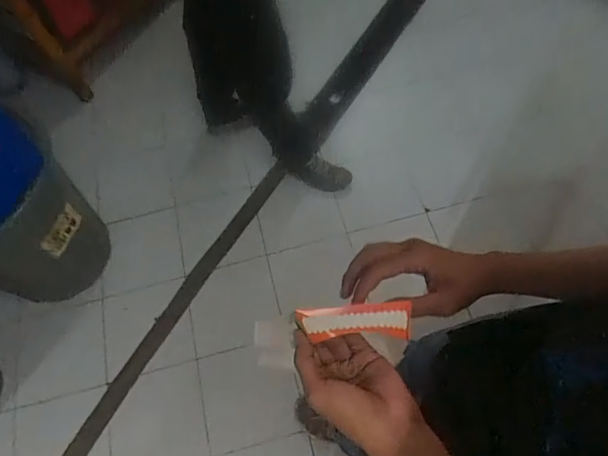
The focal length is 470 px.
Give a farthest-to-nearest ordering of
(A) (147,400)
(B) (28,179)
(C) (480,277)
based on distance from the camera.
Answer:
1. (A) (147,400)
2. (B) (28,179)
3. (C) (480,277)

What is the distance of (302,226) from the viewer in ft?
5.690

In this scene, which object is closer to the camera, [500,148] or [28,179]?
[28,179]

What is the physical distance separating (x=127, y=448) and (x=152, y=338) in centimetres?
38.4

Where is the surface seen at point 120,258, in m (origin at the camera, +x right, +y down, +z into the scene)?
(-0.679, 0.112, 1.753)

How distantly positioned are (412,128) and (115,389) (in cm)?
136.8

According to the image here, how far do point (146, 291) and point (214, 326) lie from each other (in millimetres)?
293

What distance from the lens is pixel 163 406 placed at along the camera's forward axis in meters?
1.489

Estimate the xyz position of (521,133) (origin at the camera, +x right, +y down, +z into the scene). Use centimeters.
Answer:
(77.2, -33.6, 167.4)

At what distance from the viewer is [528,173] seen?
1.734m

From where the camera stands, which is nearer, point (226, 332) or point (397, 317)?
point (397, 317)

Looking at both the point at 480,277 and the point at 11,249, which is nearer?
the point at 480,277

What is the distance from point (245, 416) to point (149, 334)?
47.9 centimetres

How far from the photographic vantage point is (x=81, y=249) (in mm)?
1674

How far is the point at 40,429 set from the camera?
4.968 feet

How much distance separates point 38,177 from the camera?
137.1cm

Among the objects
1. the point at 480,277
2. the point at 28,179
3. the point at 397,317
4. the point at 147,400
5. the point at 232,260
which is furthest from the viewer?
the point at 232,260

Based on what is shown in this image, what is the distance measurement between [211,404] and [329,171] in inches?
35.58

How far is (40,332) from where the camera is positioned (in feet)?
5.301

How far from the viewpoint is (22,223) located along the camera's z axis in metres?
1.472

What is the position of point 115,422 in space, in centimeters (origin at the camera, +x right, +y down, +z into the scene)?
(-57.2, 59.2, 144.1)

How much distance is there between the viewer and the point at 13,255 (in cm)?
152.6

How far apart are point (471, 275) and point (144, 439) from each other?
1.295m
